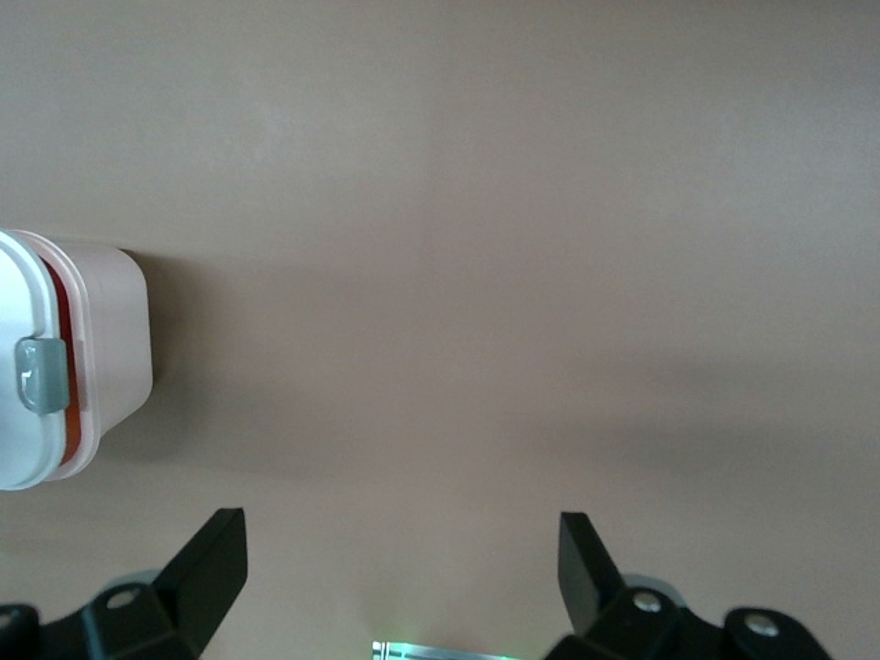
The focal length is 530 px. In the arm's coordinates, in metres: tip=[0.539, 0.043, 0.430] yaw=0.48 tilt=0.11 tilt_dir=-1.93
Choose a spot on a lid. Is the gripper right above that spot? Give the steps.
Lid: at (35, 395)
Going straight down, the gripper lands at: (461, 313)
Gap right in the image ≈ -0.360 m
Gap up in the image ≈ -0.044 m
Image right, in the arm's axes = (cos(yaw), sin(yaw)) = (cos(0.48), sin(0.48)) = (0.887, 0.462)
Image up, in the arm's axes = (-sin(yaw), cos(yaw)) = (-0.462, 0.887)
Move = gap right × image right + gap up × image up = -0.360 × (0.887, 0.462) + (-0.044) × (-0.462, 0.887) = (-0.299, -0.205) m
New position = tip + move = (0.539, 0.043) + (-0.299, -0.205) = (0.240, -0.162) m
Length of the move = √((-0.299)² + (-0.205)²) = 0.363 m
Lined up (within 0.02 m)? 0.363 ≥ 0.02, so no
